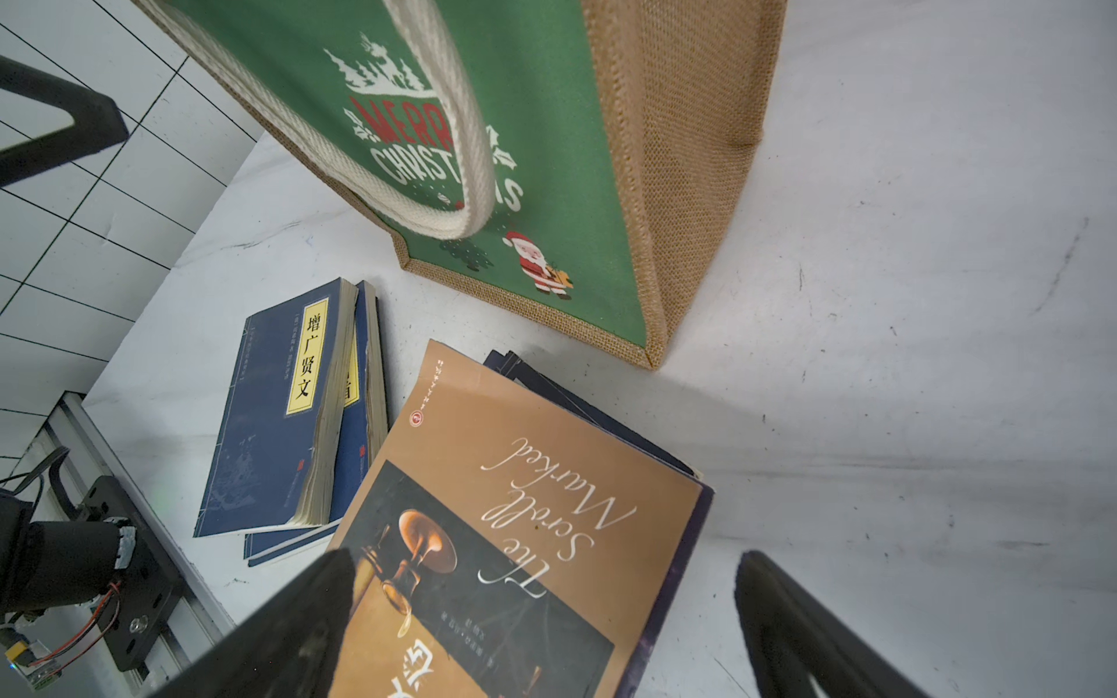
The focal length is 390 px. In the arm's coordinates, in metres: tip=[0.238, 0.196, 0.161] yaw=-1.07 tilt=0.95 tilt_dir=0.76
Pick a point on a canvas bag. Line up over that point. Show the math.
Canvas bag: at (541, 136)
Spot straight below the gripper: (603, 563)
Gap right in the picture ≈ -0.001 m
Gap up in the picture ≈ 0.138 m
Picture right, in the arm's axes = (cos(yaw), sin(yaw)) = (cos(-1.07), sin(-1.07)) = (0.480, -0.877)
Picture up, in the arm's axes = (-sin(yaw), cos(yaw)) = (0.877, 0.480)
Move = gap right × picture right + gap up × picture up = -0.001 × (0.480, -0.877) + 0.138 × (0.877, 0.480) = (0.121, 0.067) m
Target = tip + move = (0.238, 0.196) + (0.121, 0.067) = (0.359, 0.263) m
Length of the move = √(0.121² + 0.067²) = 0.138 m
Lined up before moving (within 0.02 m)? 0.138 ≥ 0.02, so no
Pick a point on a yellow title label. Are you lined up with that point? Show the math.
Yellow title label: at (312, 335)
Spot straight below the gripper: (603, 563)
Gap right in the picture ≈ -0.247 m
Gap up in the picture ≈ 0.153 m
Picture right, in the arm's axes = (cos(yaw), sin(yaw)) = (cos(-1.07), sin(-1.07)) = (0.480, -0.877)
Picture up, in the arm's axes = (-sin(yaw), cos(yaw)) = (0.877, 0.480)
Move = gap right × picture right + gap up × picture up = -0.247 × (0.480, -0.877) + 0.153 × (0.877, 0.480) = (0.016, 0.290) m
Target = tip + move = (0.238, 0.196) + (0.016, 0.290) = (0.254, 0.486) m
Length of the move = √(0.016² + 0.290²) = 0.290 m
Lined up (within 0.02 m)? 0.290 ≥ 0.02, so no
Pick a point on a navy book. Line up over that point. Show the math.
Navy book: at (269, 485)
Spot straight below the gripper: (603, 563)
Gap right in the picture ≈ -0.251 m
Gap up in the picture ≈ 0.041 m
Picture right, in the arm's axes = (cos(yaw), sin(yaw)) = (cos(-1.07), sin(-1.07)) = (0.480, -0.877)
Picture up, in the arm's axes = (-sin(yaw), cos(yaw)) = (0.877, 0.480)
Move = gap right × picture right + gap up × picture up = -0.251 × (0.480, -0.877) + 0.041 × (0.877, 0.480) = (-0.085, 0.240) m
Target = tip + move = (0.238, 0.196) + (-0.085, 0.240) = (0.153, 0.436) m
Length of the move = √((-0.085)² + 0.240²) = 0.255 m
Lined up before moving (within 0.02 m)? 0.255 ≥ 0.02, so no
